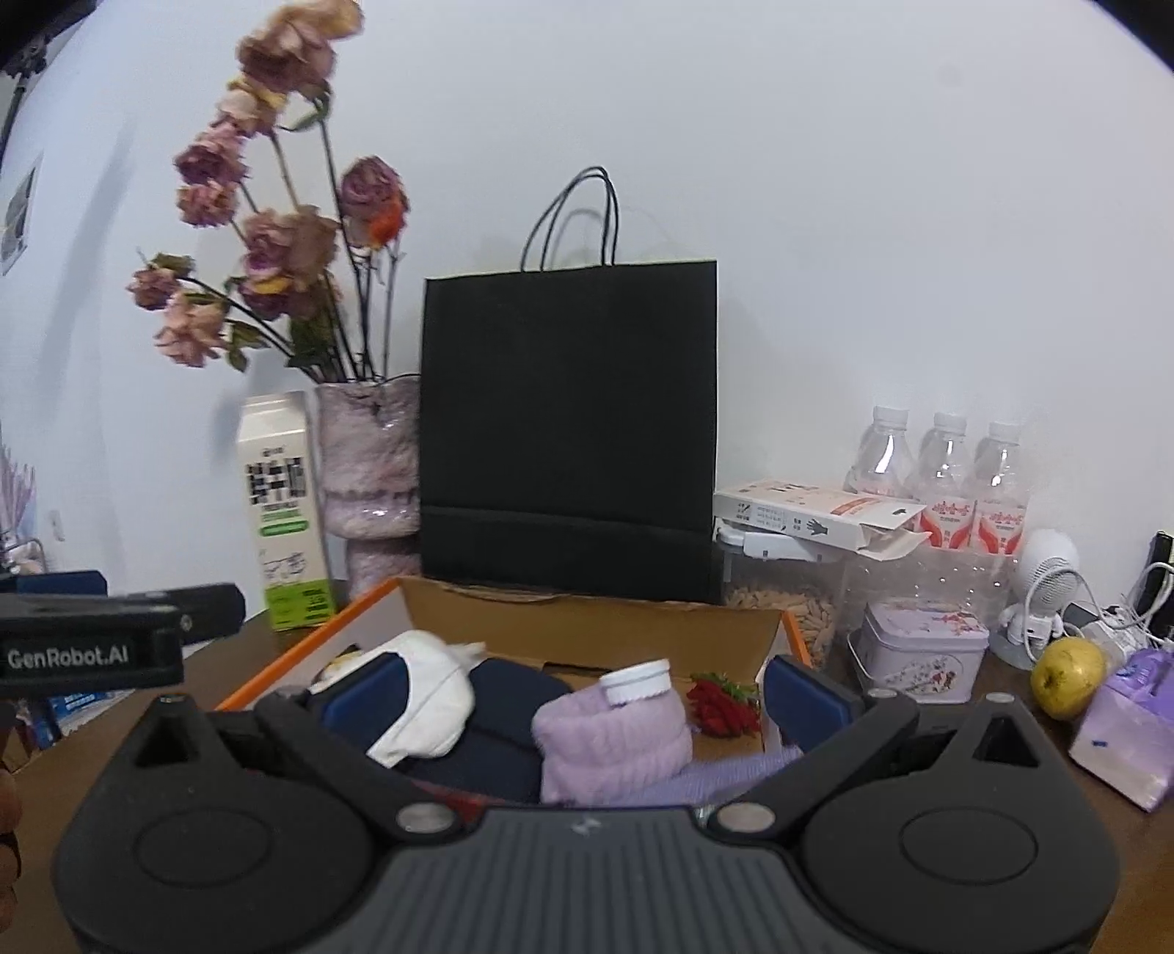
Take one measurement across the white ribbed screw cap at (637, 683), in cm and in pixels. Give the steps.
Physical size: about 3.8 cm
Edges: (604, 693), (669, 674)
Size in pixels = sqrt((669 - 604)^2 + (693 - 674)^2) = 68 px
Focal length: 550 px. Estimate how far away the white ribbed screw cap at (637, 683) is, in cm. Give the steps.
Depth = focal length * physical size / size in pixels = 550 * 3.8 / 68 = 30.7 cm
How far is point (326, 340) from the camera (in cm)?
44.4
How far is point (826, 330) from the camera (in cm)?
44.5
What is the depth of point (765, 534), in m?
0.397
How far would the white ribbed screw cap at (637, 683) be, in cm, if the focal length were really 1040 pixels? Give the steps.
Depth = focal length * physical size / size in pixels = 1040 * 3.8 / 68 = 58.1 cm
